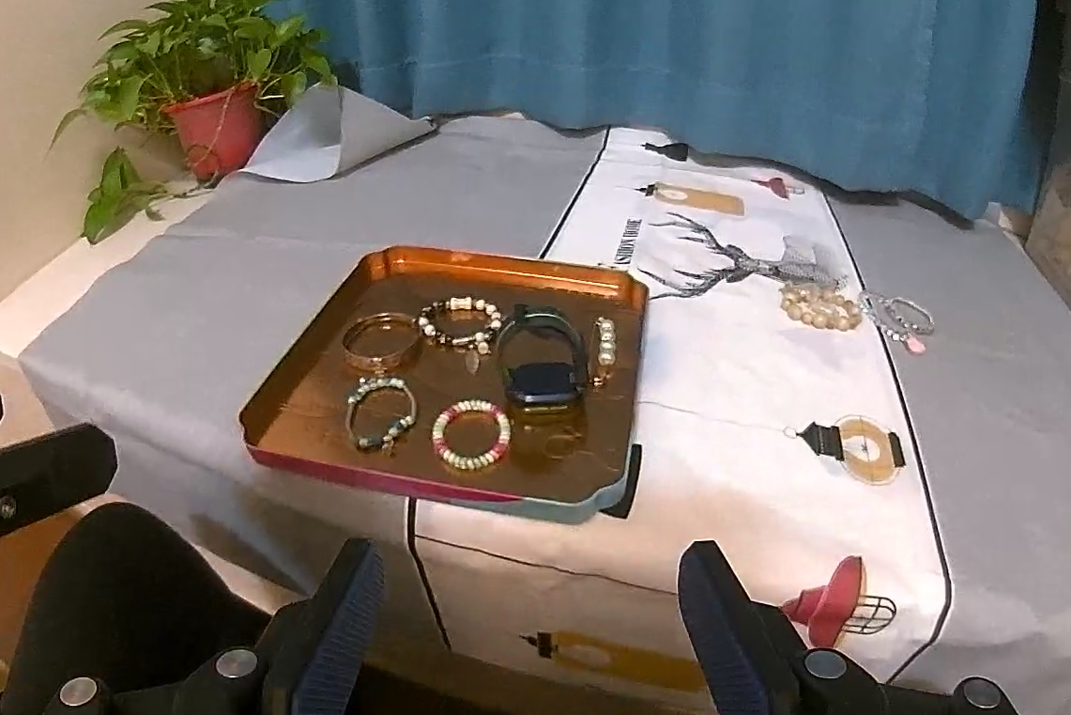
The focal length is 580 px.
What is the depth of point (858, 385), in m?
0.392
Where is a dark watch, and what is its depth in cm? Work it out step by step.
Pixel: (543, 382)
Endpoints: (540, 308), (543, 409)
Apparent span = √((543 - 540)² + (409 - 308)²) = 101 px
True span ≈ 6.5 cm
Depth = focal length × true span / apparent span = 580 × 6.5 / 101 = 37.3 cm
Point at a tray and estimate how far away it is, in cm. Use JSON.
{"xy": [564, 468], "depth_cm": 33.8}
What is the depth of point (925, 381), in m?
0.394
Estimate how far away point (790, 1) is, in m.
0.544
